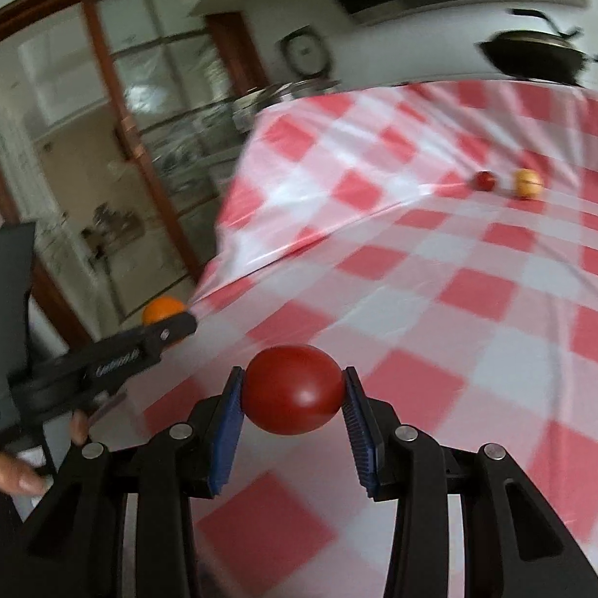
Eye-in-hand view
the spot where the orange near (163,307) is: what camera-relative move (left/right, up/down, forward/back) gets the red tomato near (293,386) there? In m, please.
0.10 m to the left; 0.03 m up; 0.12 m forward
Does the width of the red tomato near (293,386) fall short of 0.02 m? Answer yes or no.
no
